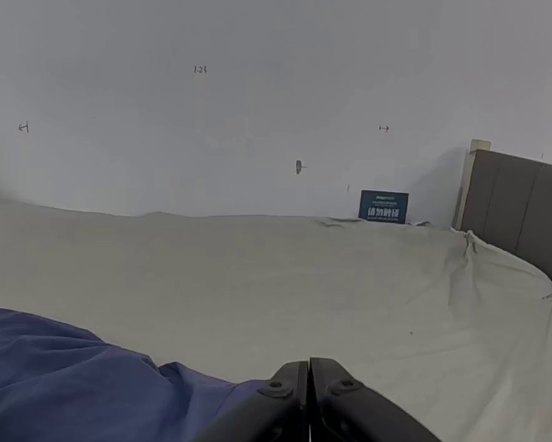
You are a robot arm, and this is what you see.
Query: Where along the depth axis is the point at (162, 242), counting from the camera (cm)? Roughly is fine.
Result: 85cm
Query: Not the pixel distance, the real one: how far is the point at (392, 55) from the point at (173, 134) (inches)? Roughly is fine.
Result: 30in
